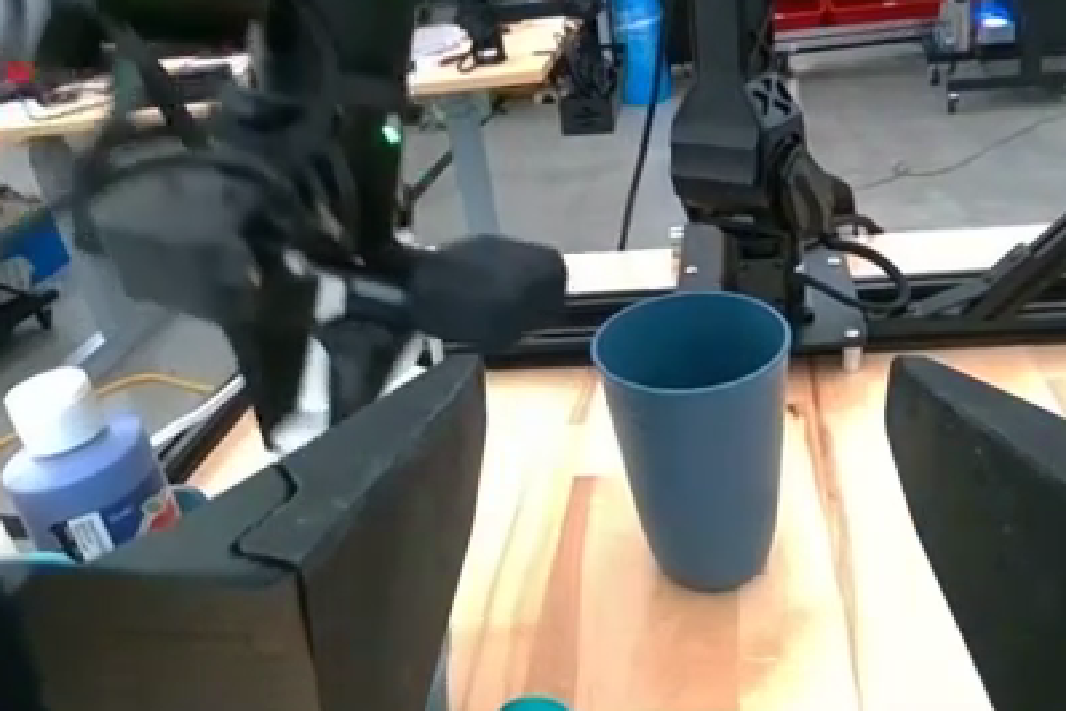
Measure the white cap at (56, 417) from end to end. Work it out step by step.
True size ≈ 3.0 cm
Edges: (40, 376), (70, 450)
Size in the image = √((70 - 40)² + (450 - 376)²) = 80 px
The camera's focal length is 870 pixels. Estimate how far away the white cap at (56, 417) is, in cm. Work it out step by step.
Distance from the camera = focal length · true size / size in the image = 870 · 3.0 / 80 = 32.6 cm
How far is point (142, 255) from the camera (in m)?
0.259
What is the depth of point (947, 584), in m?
0.091
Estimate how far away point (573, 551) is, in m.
0.440
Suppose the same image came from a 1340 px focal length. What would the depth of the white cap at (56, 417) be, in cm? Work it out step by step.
Distance from the camera = focal length · true size / size in the image = 1340 · 3.0 / 80 = 50.2 cm
